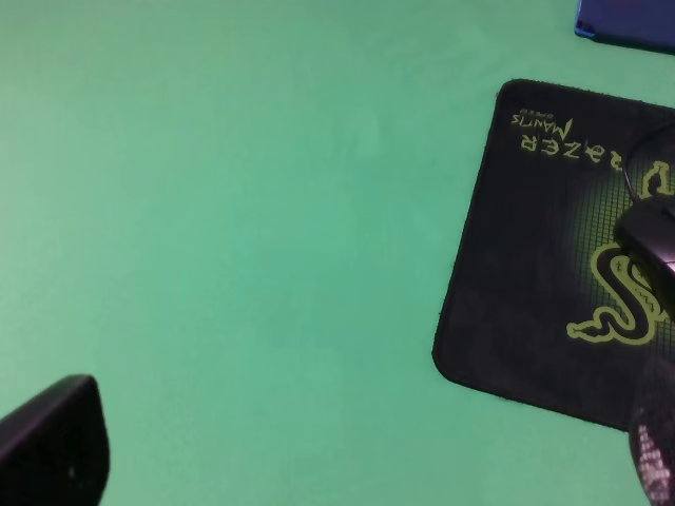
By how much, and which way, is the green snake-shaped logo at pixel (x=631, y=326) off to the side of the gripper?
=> Just about 6.5 in to the right.
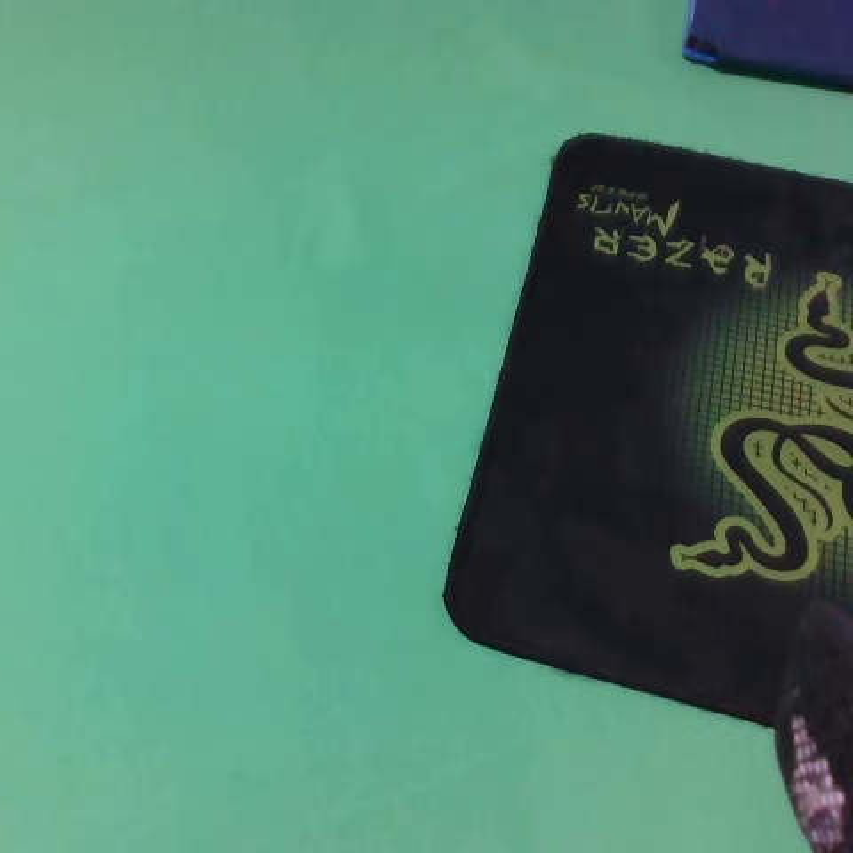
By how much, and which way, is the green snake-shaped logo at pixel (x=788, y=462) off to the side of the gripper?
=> Just about 7.0 in to the right.
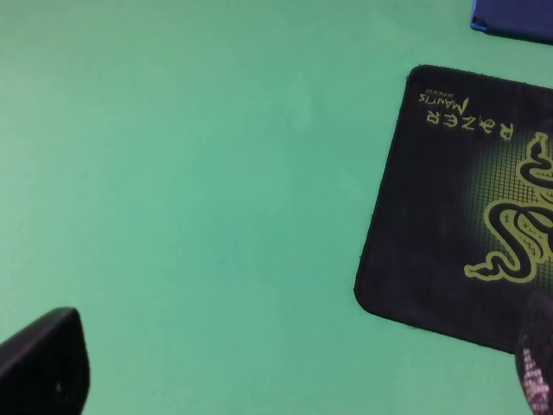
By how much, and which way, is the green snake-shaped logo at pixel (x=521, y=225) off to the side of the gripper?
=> Just about 7.0 in to the right.
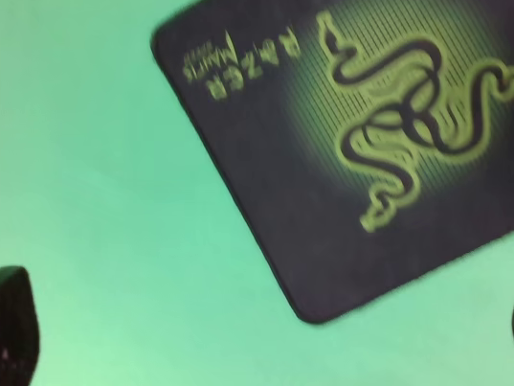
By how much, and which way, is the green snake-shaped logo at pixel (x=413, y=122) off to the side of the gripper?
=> Just about 4.3 in to the right.
